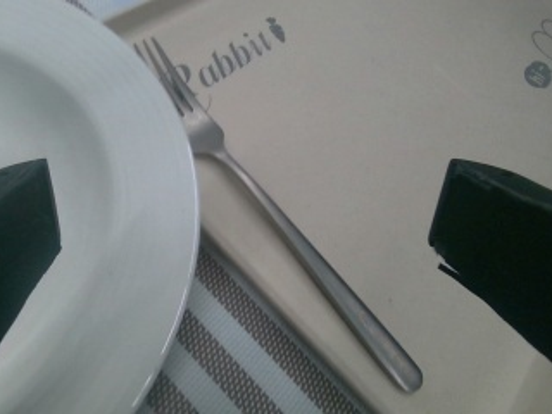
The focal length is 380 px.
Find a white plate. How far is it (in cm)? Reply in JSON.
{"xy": [0, 83], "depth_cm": 15.6}
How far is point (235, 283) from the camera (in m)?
0.159
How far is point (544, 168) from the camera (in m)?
0.222
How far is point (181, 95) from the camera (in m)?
0.190
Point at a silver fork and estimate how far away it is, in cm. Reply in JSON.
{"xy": [204, 131], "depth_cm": 18.3}
